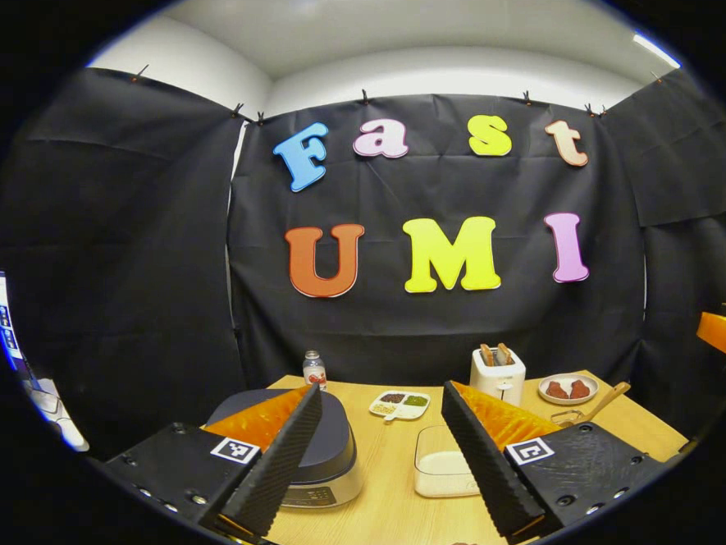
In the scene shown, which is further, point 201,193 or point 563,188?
point 201,193

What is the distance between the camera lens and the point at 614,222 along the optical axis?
60.4 centimetres

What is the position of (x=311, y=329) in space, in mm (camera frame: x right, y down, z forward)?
(-199, 244, 960)

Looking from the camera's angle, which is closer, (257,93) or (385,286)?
(385,286)

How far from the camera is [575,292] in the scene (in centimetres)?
69.5

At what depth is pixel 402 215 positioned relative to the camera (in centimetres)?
93.0

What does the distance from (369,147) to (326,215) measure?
370 millimetres

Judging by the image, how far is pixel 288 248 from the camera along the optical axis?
1.013 meters

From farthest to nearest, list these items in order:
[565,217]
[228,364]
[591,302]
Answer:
[228,364] > [565,217] > [591,302]

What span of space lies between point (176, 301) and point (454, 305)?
41.88 inches

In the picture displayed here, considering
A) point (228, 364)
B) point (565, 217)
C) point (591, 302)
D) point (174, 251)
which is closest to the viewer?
point (591, 302)

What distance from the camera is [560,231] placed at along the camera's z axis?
0.740 meters

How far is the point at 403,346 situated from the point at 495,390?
1.390 ft

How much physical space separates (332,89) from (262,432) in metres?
1.531

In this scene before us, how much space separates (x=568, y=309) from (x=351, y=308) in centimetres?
79.2

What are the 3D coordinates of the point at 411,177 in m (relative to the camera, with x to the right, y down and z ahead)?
(0.176, -0.409, 0.922)

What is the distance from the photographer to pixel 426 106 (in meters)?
0.904

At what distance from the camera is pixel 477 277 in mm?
853

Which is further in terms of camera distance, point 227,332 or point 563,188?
point 227,332

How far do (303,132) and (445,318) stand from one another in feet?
3.608

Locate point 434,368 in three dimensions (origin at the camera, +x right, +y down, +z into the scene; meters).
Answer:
(0.251, 0.396, 0.867)

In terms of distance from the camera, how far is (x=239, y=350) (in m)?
1.057

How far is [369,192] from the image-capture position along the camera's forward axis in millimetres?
961
